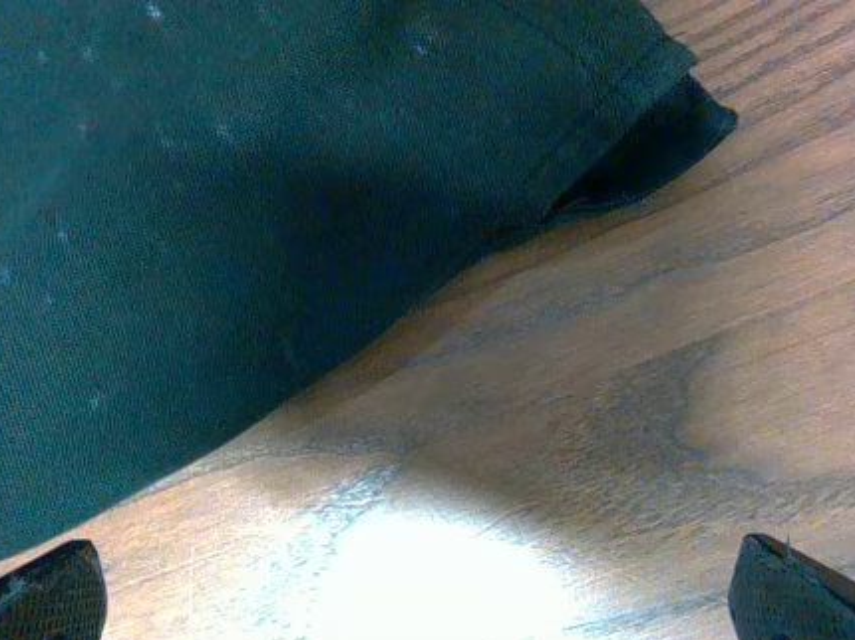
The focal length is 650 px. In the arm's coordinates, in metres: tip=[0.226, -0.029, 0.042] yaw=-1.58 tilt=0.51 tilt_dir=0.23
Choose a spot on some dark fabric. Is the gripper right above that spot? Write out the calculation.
Dark fabric: at (132, 199)
Going straight down, the gripper lands at: (443, 521)
Error right in the image: about -0.072 m
Error up in the image: about 0.074 m
Image right, in the arm's axes = (cos(yaw), sin(yaw)) = (cos(-1.58), sin(-1.58)) = (-0.009, -1.000)
Image up, in the arm's axes = (-sin(yaw), cos(yaw)) = (1.000, -0.009)
Move = error right * image right + error up * image up = -0.072 * (-0.009, -1.000) + 0.074 * (1.000, -0.009) = (0.075, 0.071) m
New position = tip + move = (0.226, -0.029) + (0.075, 0.071) = (0.301, 0.042) m
Length of the move = sqrt(0.075^2 + 0.071^2) = 0.103 m
Lined up (within 0.02 m)? 0.103 >= 0.02, so no
